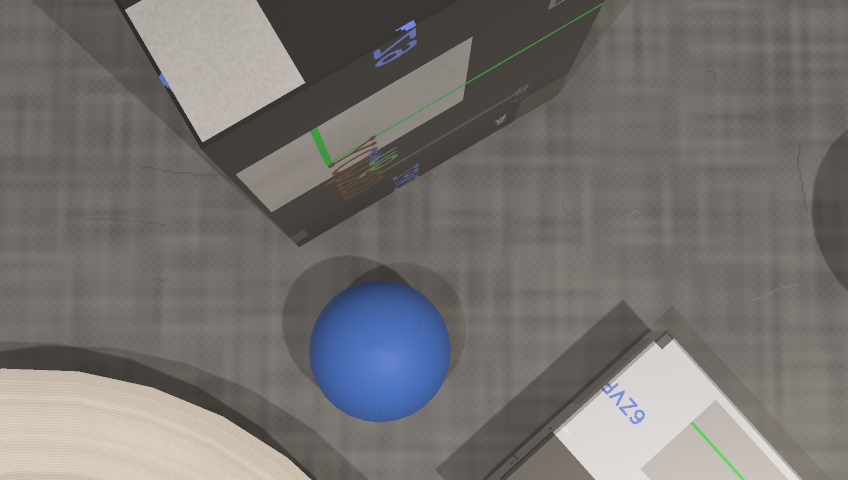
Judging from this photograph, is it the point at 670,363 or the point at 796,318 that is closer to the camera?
the point at 670,363

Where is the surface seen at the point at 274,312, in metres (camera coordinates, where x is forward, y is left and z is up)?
(0.381, 0.044, -0.022)

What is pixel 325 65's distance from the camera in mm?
214

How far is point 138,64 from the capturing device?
0.389 meters

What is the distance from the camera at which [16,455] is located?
0.363m

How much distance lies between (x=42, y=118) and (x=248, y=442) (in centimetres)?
11.9

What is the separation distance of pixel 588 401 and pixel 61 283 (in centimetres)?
15.9

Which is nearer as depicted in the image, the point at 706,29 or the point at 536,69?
the point at 536,69

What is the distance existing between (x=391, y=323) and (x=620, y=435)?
0.229 feet

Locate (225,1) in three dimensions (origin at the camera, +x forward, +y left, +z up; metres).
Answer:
(0.215, 0.033, 0.040)

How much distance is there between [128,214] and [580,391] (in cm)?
14.5

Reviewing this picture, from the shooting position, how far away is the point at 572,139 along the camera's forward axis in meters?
0.387

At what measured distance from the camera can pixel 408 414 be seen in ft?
1.163

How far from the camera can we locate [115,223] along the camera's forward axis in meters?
0.384

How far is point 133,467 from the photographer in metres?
0.362

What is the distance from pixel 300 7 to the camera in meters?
0.215

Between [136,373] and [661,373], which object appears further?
[136,373]
